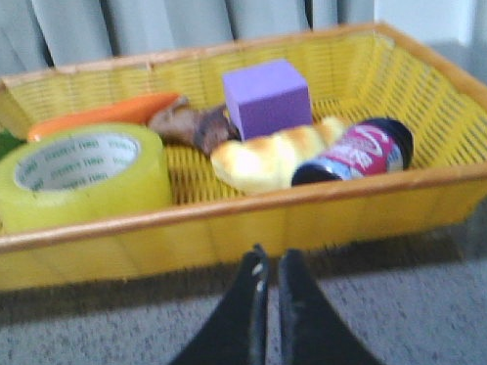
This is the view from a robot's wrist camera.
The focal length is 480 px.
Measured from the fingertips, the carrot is 35 cm away.
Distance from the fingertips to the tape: 29 cm.
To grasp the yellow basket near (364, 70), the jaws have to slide right.
